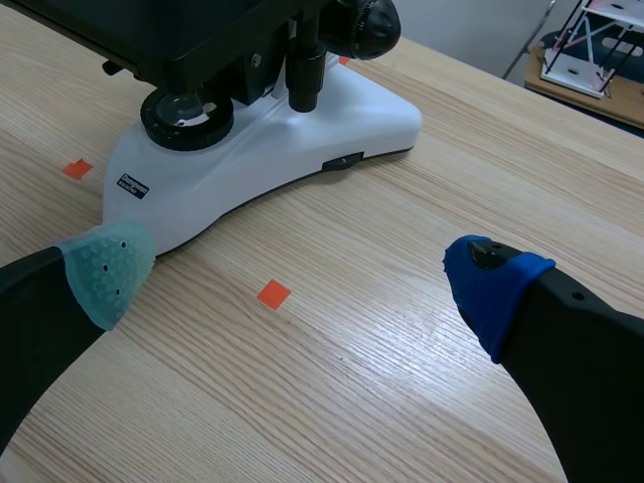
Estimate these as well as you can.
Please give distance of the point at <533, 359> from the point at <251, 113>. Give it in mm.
approximately 271mm
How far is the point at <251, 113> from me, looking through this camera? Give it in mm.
approximately 302mm
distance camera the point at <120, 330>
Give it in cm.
approximately 28.1cm
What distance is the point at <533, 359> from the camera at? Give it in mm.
approximately 85mm
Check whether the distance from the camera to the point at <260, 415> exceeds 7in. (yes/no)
yes
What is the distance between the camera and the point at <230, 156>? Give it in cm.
approximately 28.8cm
